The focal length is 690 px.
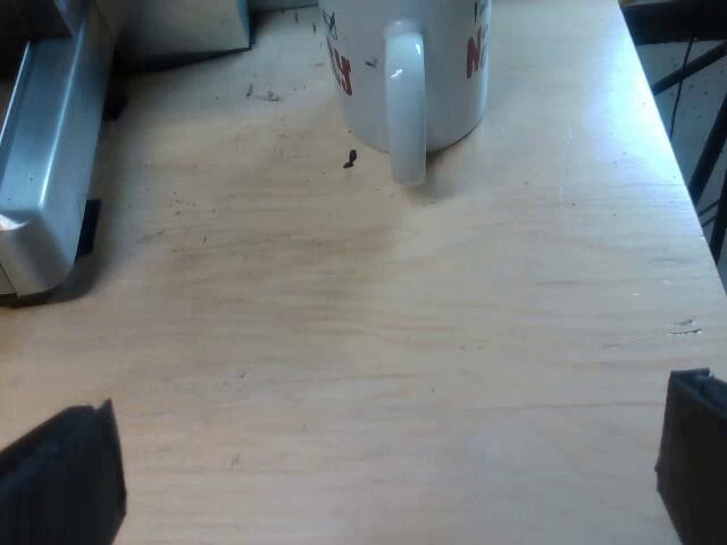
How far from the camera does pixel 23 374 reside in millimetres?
326

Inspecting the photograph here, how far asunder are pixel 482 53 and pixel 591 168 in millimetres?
80

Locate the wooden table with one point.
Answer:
(341, 341)

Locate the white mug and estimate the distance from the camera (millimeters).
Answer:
(416, 68), 295 millimeters

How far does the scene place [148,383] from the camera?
0.316 m

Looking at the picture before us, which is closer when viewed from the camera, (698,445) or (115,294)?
(698,445)

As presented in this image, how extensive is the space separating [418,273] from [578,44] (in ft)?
0.595

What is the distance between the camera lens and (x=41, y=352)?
0.331m

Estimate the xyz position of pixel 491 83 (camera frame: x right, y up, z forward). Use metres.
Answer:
(0.067, 0.115, 0.398)

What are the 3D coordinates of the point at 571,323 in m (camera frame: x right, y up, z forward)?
(0.088, -0.017, 0.310)

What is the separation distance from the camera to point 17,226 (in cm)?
30.8

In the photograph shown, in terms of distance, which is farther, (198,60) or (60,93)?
(198,60)

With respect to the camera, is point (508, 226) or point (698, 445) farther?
point (508, 226)

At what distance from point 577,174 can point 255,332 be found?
7.11 inches

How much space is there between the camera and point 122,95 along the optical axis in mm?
425

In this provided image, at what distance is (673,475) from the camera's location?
0.331ft

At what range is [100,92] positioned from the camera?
1.272 feet

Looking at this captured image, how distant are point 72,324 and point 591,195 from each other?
10.31 inches

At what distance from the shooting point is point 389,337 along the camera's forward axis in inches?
12.42
